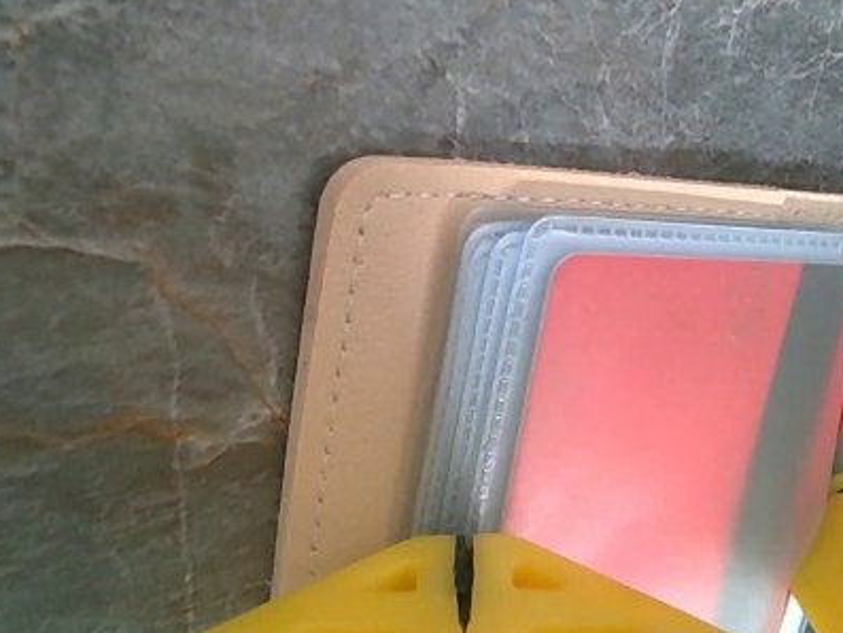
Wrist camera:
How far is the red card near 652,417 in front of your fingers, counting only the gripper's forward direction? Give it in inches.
Roughly 0.5 inches.
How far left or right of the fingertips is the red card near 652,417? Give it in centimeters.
2.2 centimeters right, approximately.
